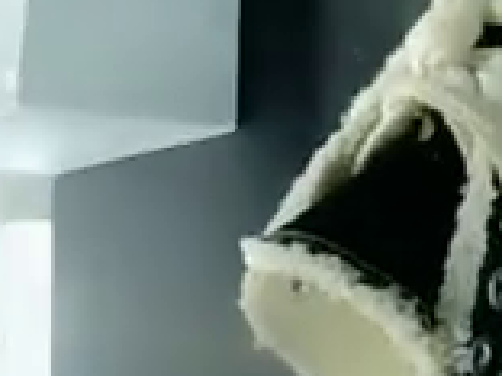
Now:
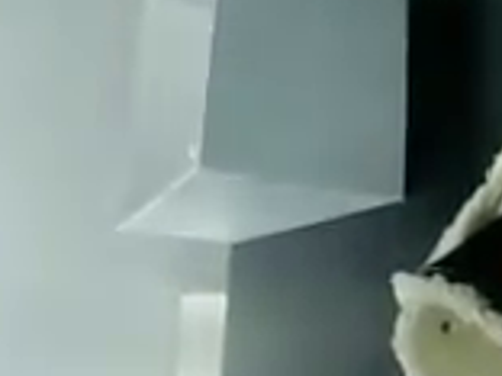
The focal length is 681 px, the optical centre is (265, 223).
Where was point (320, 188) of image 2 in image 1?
[147, 118]
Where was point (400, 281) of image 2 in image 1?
[250, 246]
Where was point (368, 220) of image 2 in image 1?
[199, 152]
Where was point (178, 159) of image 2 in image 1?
out of view
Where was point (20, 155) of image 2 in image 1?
out of view
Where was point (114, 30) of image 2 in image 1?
out of view
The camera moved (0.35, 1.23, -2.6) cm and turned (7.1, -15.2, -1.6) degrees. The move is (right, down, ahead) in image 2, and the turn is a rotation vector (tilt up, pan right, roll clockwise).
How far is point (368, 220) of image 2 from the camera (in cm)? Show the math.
In image 1: (199, 152)
Lens distortion: small
Corrected for the turn = (199, 152) rotated by (-7.1, 15.2, 1.6) degrees = (382, 238)
Shift in y = 238 − 220 = 18 px
Pixels from centre = 238 − 223 = 15 px
Depth = (focal length × move down − pixels from centre × move ahead) / shift = (681 × 1.23 − 15 × (-2.6)) / 18 = (837.63 − (-39)) / 18 = 876.63 / 18 = 48.7 cm
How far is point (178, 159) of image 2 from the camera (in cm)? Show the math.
In image 1: out of view, so can't triangulate
Depth ≈ 76.2 cm
